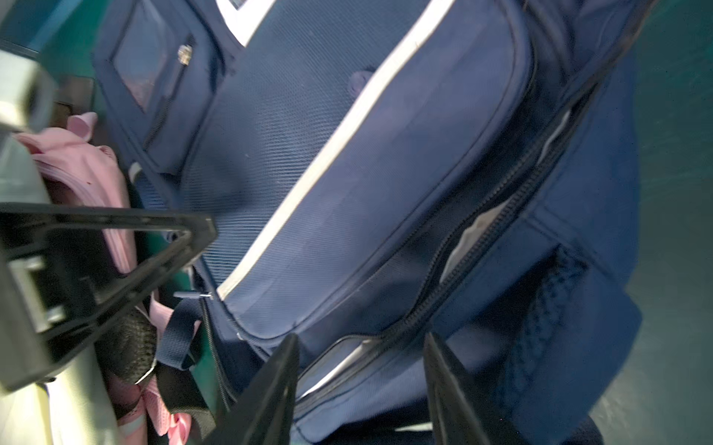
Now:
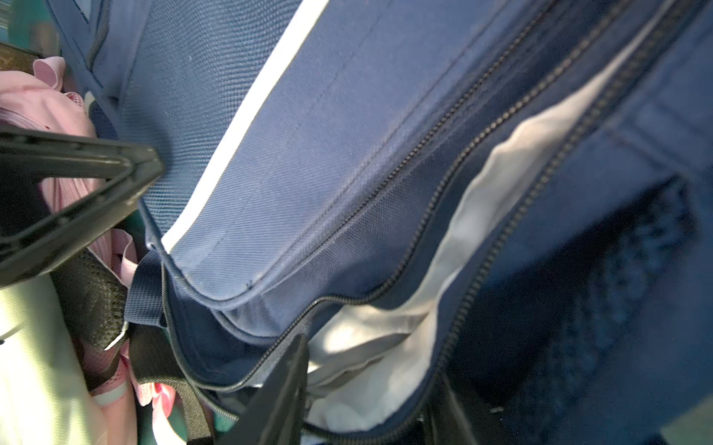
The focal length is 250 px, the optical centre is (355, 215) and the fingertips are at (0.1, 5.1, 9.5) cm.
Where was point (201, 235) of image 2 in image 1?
[251, 286]
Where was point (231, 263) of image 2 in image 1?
[277, 309]
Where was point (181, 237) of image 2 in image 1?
[234, 287]
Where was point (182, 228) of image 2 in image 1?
[235, 280]
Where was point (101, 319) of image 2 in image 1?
[134, 356]
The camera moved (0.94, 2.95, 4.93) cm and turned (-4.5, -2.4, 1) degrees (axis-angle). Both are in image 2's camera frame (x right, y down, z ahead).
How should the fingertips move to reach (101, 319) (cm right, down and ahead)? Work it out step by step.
Match in image 1: (134, 356)
Lens distortion: small
Without the rotation = (134, 356) rotated by (4.5, 2.4, -1) degrees = (162, 330)
Shift in x = 162 - 101 = 61 px
Pixels from centre = 162 - 355 = -193 px
Depth = (focal length × move right - pixels from centre × move ahead) / shift = (250 × 0.94 - (-193) × 4.93) / 61 = (235 - (-951.49)) / 61 = 1186.49 / 61 = 19.5 cm
Right of the camera ≈ -19.8 cm
Down from the camera ≈ 7.6 cm
From the fingertips = (right, down, depth) - fingertips = (-19.8, 7.6, 19.5) - (0.1, 5.1, 9.5) = (-19.9, 2.5, 10.0) cm
Is that point where the fingertips would close? no
